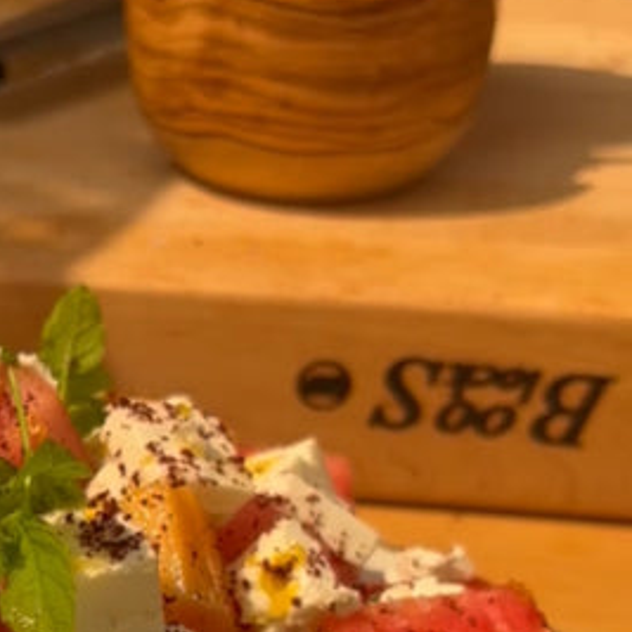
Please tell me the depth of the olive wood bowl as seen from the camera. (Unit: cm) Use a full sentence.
Seen from the camera, the olive wood bowl lies at a depth of 72.3 centimetres.
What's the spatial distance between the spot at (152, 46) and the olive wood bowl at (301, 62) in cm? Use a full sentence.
The distance of the spot at (152, 46) from the olive wood bowl at (301, 62) is about 4.2 centimetres.
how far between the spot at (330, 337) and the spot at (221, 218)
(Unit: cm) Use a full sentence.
The vector from the spot at (330, 337) to the spot at (221, 218) has a length of 5.5 centimetres.
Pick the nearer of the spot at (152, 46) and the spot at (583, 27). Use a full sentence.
Comparing the spot at (152, 46) with the spot at (583, 27), the nearer to the camera is the spot at (152, 46).
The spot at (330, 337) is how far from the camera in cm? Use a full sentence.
In this image, the depth of the spot at (330, 337) is roughly 72.1 centimetres.
